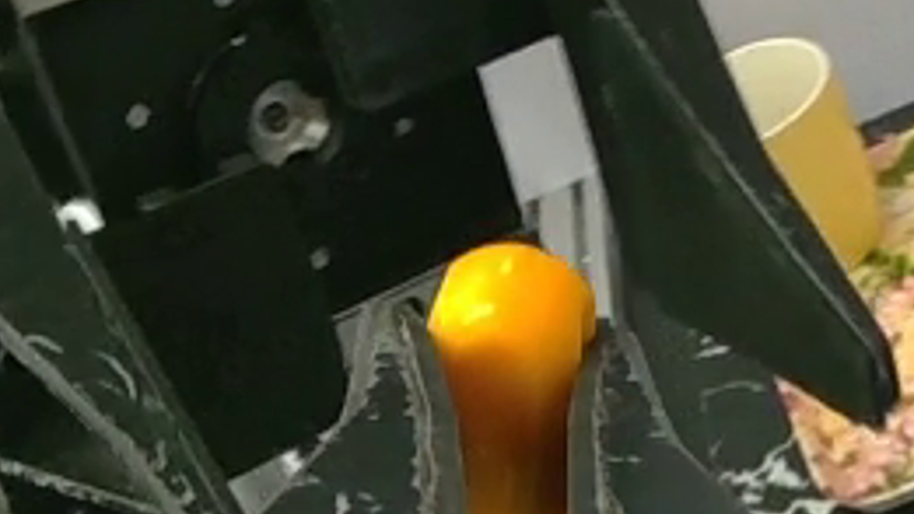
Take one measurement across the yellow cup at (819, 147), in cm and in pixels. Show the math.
Physical size ≈ 11.4 cm
Edge pixels: (768, 45), (871, 251)
Size in pixels = √((871 - 768)² + (251 - 45)²) = 230 px
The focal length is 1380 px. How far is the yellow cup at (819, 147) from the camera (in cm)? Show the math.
Distance = focal length × physical size / size in pixels = 1380 × 11.4 / 230 = 68.4 cm
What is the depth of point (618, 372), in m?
0.128
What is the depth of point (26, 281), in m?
0.186
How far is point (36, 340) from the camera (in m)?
0.182
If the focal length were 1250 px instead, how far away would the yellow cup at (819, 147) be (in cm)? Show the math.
Distance = focal length × physical size / size in pixels = 1250 × 11.4 / 230 = 62.0 cm
